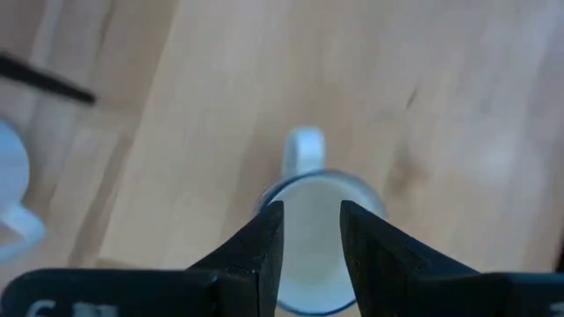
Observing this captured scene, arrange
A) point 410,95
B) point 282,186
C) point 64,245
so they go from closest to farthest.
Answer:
1. point 282,186
2. point 64,245
3. point 410,95

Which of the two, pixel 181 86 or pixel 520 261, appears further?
pixel 520 261

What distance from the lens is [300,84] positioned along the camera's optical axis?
0.899ft

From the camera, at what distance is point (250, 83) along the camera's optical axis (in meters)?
0.265

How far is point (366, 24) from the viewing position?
0.286 meters

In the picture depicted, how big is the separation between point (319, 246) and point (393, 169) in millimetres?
161

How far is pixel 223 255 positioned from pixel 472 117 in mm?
339

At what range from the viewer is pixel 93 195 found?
24.0 cm

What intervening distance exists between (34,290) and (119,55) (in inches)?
10.17

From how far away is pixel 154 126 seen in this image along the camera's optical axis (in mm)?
249

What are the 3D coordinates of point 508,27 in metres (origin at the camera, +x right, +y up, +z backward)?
(0.254, 0.151, -0.319)

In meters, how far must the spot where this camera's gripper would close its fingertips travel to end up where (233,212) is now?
0.166

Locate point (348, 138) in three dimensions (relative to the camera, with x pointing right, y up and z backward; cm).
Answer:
(6.3, 2.3, -28.4)

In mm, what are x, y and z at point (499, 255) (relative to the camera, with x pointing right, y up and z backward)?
(244, -107, -320)

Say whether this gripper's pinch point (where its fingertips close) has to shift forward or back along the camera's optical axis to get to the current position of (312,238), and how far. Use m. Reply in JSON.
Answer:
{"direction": "forward", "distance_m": 0.058}

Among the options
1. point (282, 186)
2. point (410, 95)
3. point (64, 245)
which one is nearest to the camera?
point (282, 186)

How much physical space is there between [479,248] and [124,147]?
1.243 ft

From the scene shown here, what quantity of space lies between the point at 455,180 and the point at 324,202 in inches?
8.41

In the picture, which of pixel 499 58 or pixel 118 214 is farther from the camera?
pixel 499 58

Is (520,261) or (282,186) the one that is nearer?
(282,186)

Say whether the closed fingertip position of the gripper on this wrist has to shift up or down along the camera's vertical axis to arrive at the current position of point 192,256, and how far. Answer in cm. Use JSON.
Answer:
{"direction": "down", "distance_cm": 6.7}

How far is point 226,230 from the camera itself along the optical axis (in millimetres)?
262

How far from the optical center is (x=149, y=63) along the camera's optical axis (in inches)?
9.76

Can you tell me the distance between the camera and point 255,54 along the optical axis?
0.265 metres

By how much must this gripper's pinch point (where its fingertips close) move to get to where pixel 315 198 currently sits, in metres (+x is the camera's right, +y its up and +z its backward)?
(0.008, -0.003, -0.058)

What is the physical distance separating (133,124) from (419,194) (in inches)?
11.25

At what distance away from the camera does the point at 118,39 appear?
243 mm
